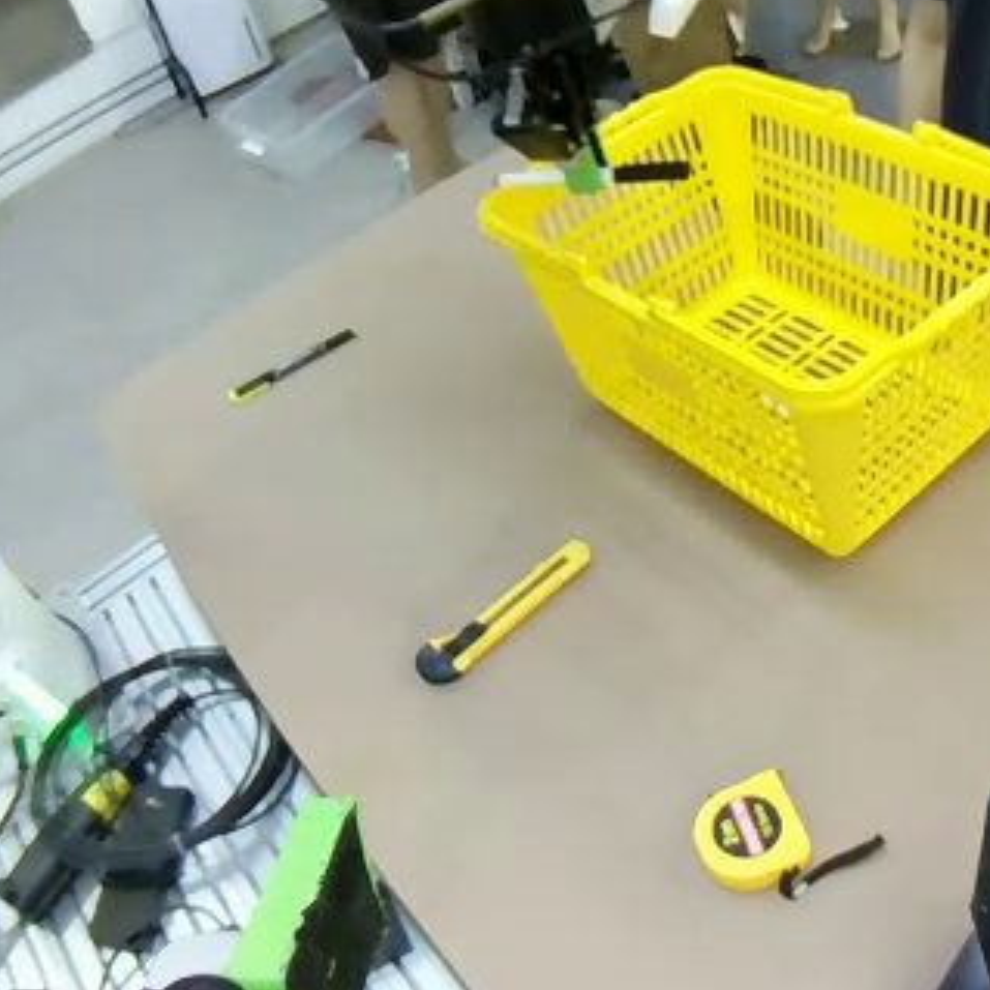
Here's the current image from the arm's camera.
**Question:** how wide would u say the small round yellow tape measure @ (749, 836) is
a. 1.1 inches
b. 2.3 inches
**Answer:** b

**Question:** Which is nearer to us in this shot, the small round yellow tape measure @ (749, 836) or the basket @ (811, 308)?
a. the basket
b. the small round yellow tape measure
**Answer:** b

